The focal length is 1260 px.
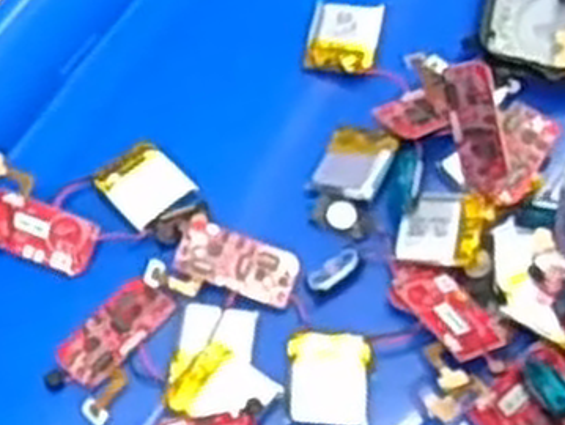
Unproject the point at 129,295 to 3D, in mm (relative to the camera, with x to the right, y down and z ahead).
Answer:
(-38, 21, 318)

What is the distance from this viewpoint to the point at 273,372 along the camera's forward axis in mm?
305

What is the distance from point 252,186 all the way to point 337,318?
4.3 centimetres

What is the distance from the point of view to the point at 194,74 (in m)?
0.352

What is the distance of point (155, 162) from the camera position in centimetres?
33.3

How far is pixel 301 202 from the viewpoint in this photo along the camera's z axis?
0.329 m

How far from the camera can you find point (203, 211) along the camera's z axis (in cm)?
32.2

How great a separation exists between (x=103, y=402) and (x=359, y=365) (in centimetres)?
6.2

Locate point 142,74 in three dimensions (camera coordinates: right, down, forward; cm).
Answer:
(-3.9, -3.8, 35.0)

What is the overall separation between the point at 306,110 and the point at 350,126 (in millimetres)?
16

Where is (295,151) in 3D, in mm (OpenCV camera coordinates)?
(3, -16, 338)

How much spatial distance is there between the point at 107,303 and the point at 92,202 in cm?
2.8

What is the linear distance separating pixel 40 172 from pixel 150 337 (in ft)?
0.178

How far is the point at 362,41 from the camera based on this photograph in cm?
34.3

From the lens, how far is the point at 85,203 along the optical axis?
0.329 meters

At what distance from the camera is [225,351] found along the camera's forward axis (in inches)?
12.06

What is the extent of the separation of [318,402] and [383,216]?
5.3 centimetres

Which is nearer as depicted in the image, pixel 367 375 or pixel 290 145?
pixel 367 375

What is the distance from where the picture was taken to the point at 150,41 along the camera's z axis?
35.3 centimetres

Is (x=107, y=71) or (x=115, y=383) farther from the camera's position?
(x=107, y=71)

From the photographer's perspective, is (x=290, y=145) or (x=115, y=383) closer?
(x=115, y=383)
